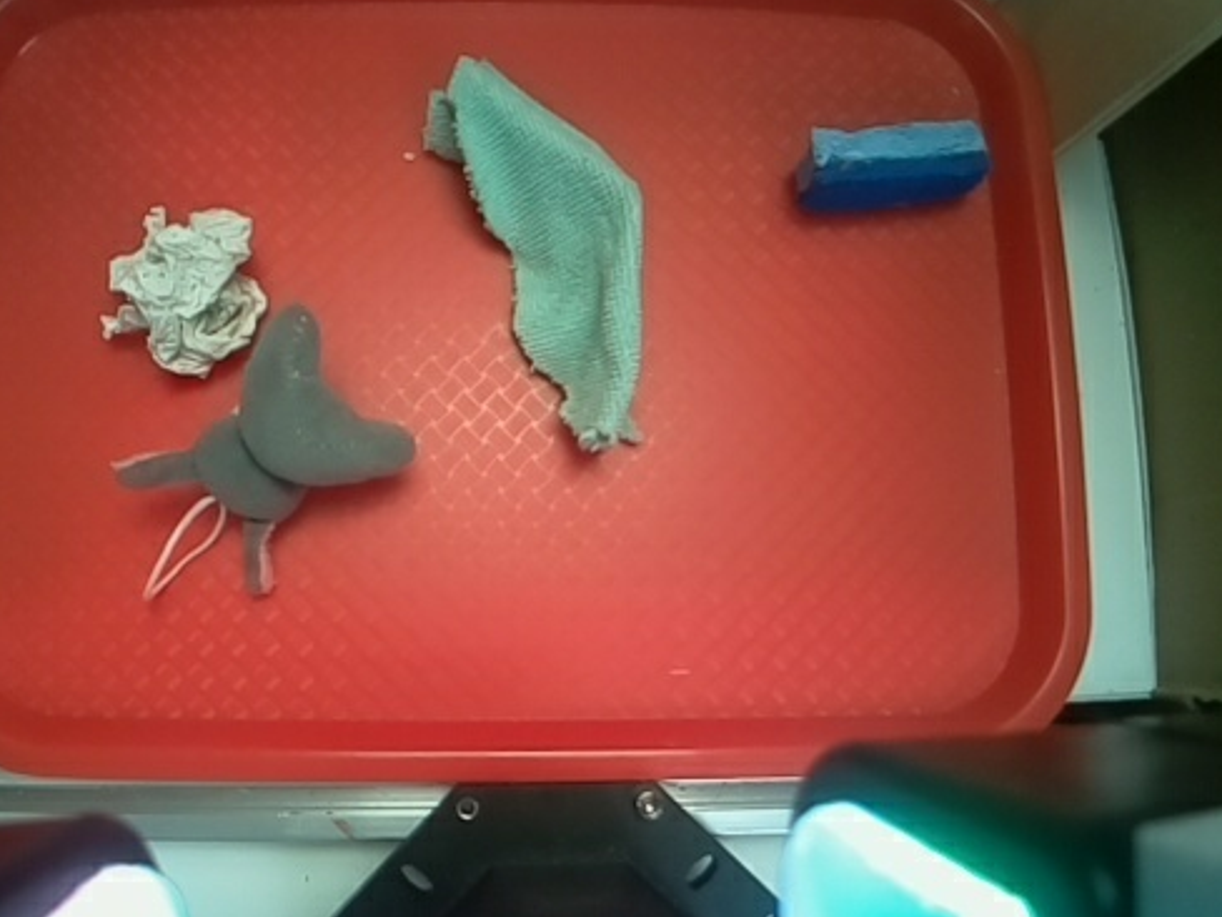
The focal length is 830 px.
Q: how far is it the small blue block at x=892, y=166 to the red textured plastic tray at x=785, y=562
A: 0.140 meters
Q: To grasp the small blue block, what opening width is needed?
A: 0.029 meters
Q: Range to the pale teal folded cloth?
A: 0.272 meters
